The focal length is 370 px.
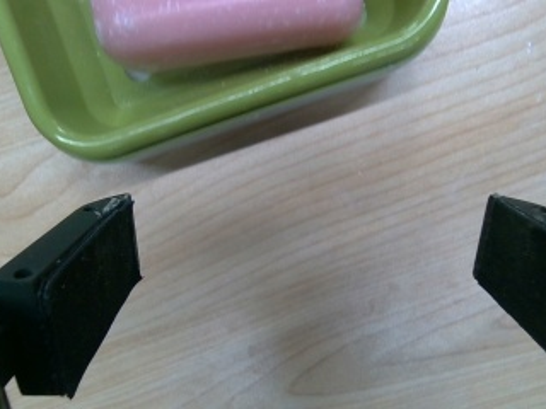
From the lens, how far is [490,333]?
0.150 m

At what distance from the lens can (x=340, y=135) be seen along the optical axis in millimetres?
143

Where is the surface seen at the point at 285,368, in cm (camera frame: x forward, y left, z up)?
(15.4, -0.5, -6.9)

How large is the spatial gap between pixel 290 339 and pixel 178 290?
0.166 ft

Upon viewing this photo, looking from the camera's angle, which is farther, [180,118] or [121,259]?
[180,118]

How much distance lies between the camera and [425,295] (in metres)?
0.149

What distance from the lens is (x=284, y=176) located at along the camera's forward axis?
0.145m

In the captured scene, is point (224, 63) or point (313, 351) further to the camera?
point (313, 351)

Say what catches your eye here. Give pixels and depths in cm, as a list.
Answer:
- bar (226, 28): 10.0 cm
- dish (89, 109): 12.4 cm

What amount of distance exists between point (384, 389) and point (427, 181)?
8.8 cm

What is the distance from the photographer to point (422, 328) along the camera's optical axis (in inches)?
5.94

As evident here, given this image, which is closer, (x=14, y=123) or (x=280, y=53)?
(x=280, y=53)

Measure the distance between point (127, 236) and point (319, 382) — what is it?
0.111 m

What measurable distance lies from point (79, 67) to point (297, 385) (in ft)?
0.485

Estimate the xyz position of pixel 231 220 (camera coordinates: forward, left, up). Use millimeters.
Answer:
(147, 17, -6)

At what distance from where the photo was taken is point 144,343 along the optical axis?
154mm

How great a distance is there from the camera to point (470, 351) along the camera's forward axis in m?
0.152

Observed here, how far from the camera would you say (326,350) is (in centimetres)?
15.3
